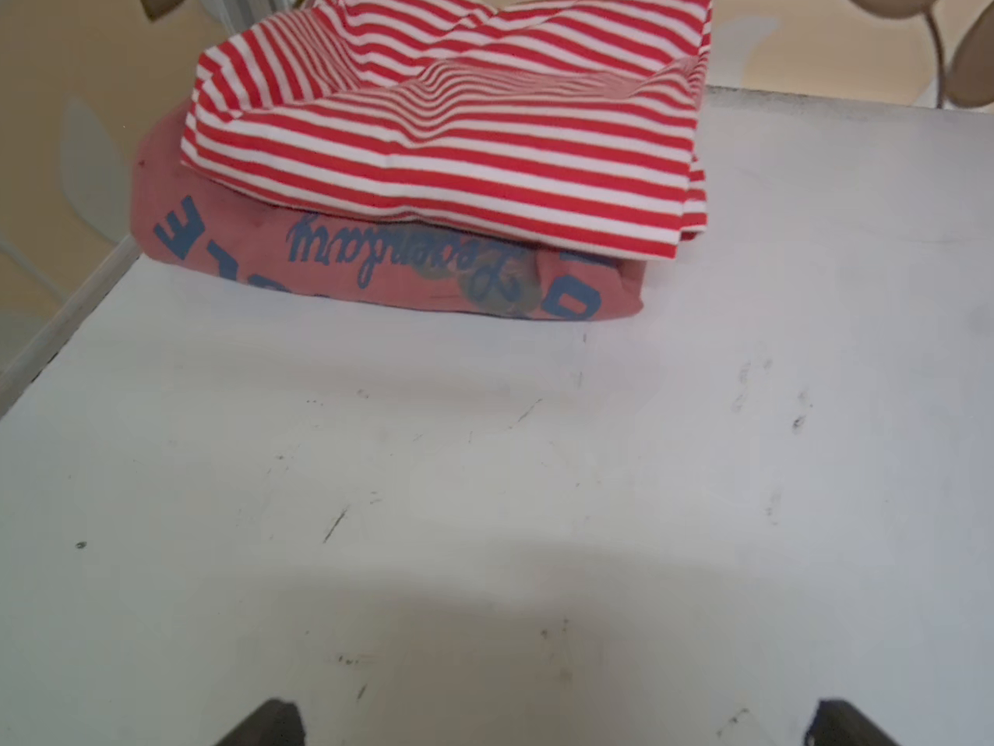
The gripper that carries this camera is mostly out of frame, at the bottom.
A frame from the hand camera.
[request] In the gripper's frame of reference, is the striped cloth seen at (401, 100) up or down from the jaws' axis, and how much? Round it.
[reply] 11 cm up
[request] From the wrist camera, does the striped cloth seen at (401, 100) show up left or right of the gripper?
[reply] left
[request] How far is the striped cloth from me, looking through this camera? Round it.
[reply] 23 cm
